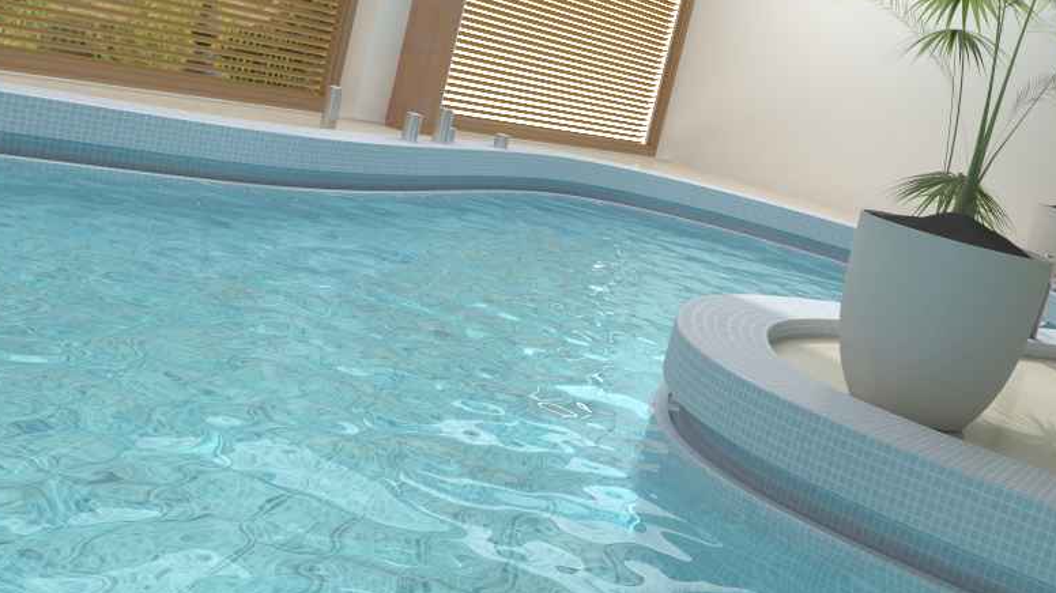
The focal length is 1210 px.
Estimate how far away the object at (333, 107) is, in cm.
848.0
